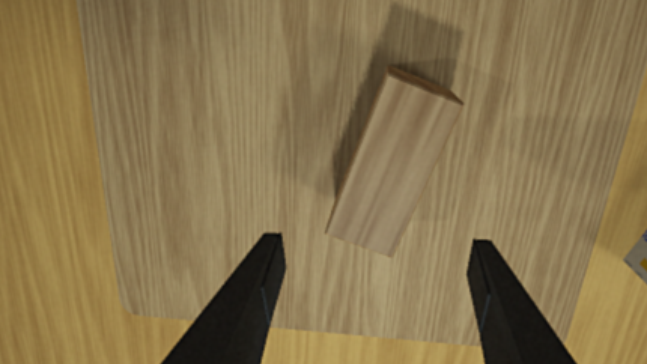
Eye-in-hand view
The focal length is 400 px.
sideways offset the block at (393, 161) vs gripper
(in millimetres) Right: 6 millimetres.
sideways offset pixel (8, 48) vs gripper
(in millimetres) Left: 195 millimetres.
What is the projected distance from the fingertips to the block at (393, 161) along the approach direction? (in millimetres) Approximately 71 millimetres.
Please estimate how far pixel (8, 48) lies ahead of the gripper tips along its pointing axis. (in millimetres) Approximately 123 millimetres.
